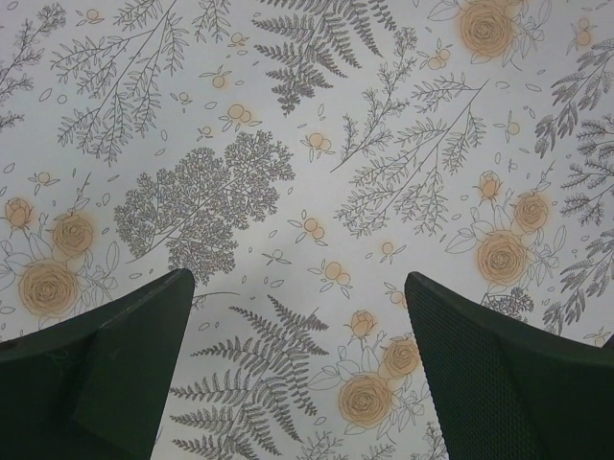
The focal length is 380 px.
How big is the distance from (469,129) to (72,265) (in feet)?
0.98

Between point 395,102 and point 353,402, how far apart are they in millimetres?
221

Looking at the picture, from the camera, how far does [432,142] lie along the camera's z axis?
275 millimetres

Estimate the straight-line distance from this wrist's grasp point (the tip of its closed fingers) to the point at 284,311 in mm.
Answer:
125

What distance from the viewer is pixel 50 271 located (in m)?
0.26

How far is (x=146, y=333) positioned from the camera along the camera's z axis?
0.11 metres

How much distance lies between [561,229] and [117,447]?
12.45 inches

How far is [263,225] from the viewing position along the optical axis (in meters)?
0.27

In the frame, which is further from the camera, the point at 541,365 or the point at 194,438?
the point at 194,438

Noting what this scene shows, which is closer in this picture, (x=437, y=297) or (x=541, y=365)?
(x=541, y=365)

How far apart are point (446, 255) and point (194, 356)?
196 millimetres

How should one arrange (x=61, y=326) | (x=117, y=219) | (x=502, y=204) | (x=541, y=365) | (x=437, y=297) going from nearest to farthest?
(x=541, y=365), (x=61, y=326), (x=437, y=297), (x=117, y=219), (x=502, y=204)

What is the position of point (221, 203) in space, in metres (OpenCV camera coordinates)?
(-0.055, -0.021, 0.264)

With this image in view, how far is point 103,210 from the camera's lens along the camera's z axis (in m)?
0.26

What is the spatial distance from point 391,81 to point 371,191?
81 millimetres

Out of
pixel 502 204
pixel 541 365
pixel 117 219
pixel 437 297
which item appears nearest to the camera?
pixel 541 365

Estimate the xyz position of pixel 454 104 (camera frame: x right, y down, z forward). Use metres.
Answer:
(0.114, -0.095, 0.276)

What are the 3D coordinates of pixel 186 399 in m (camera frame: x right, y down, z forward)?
(-0.080, 0.117, 0.264)

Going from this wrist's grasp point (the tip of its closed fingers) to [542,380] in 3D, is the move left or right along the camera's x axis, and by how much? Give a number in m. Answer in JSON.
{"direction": "right", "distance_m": 0.044}

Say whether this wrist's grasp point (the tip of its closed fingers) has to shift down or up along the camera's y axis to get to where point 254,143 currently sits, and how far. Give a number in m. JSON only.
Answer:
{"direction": "up", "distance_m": 0.082}

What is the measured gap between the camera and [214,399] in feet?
0.87

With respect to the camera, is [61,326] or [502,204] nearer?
[61,326]

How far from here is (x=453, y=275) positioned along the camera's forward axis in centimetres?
27.8

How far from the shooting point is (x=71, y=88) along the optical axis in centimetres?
25.5

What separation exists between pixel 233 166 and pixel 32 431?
0.21 meters

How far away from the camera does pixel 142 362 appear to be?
0.345 feet

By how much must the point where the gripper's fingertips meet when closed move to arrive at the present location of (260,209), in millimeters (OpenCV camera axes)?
(-26, -35, 117)
